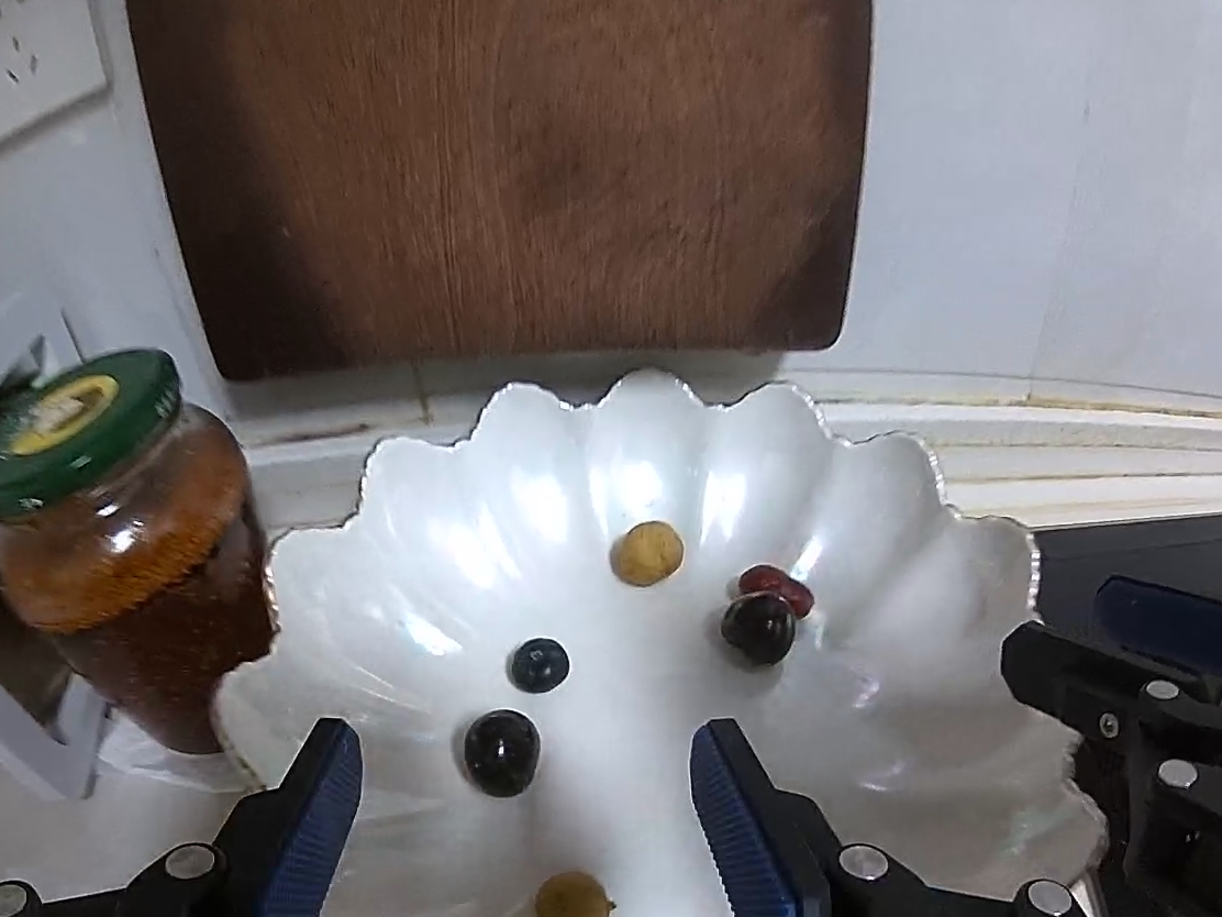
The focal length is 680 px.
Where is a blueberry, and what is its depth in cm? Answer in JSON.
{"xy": [499, 741], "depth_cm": 21.6}
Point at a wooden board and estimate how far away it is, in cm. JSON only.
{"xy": [480, 81], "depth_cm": 18.8}
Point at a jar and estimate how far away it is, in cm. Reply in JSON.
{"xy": [126, 548], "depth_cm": 18.0}
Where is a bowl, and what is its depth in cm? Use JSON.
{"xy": [475, 548], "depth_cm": 27.9}
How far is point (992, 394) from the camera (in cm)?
30.7
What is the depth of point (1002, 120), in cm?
19.9
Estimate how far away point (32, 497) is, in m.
0.153
